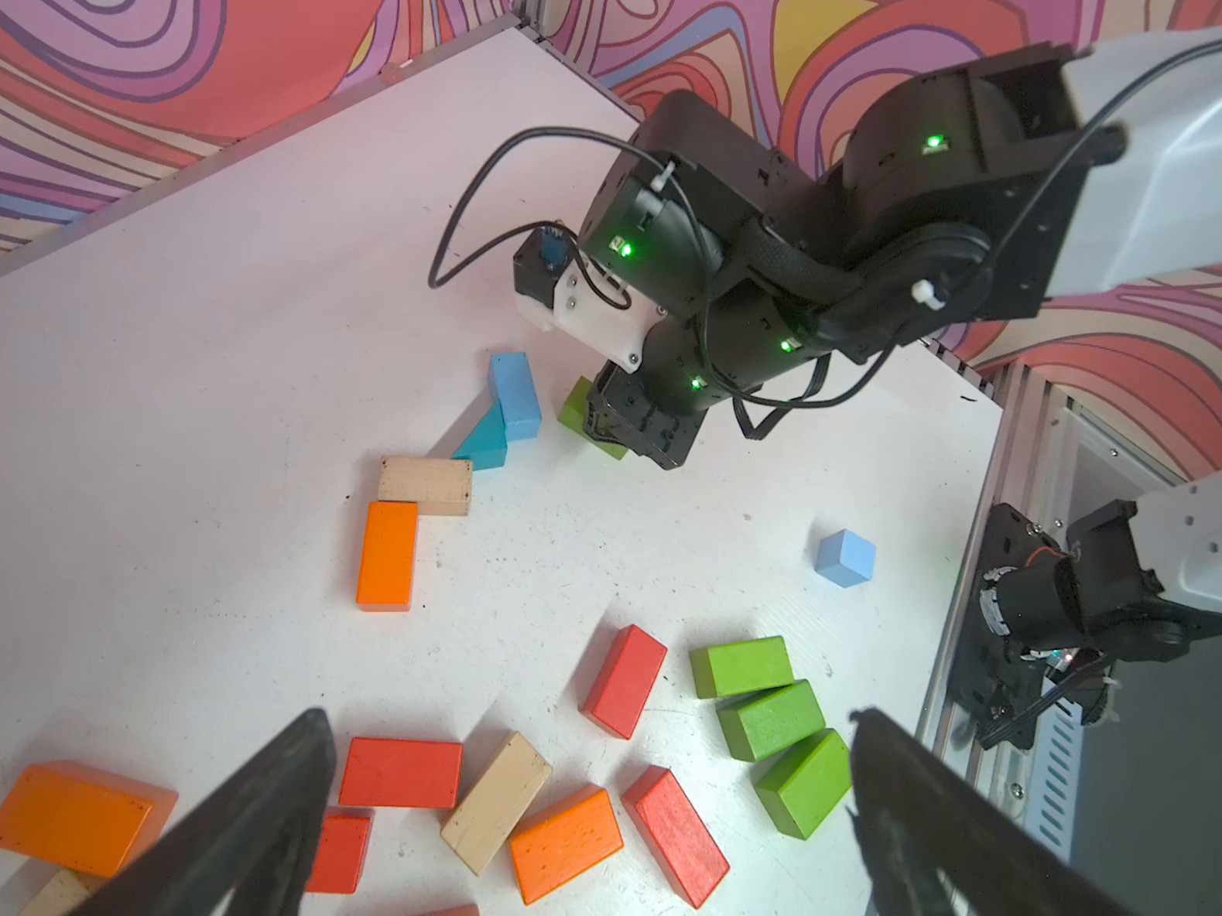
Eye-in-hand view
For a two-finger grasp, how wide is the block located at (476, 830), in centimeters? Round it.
Around 3 centimeters, I'd say.
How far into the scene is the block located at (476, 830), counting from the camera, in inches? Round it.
Roughly 11 inches.
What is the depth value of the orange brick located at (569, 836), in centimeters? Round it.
Its depth is about 28 centimeters.
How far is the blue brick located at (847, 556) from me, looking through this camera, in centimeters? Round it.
Somewhere near 40 centimeters.
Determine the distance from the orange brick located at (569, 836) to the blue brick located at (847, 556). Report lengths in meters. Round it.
0.27 meters
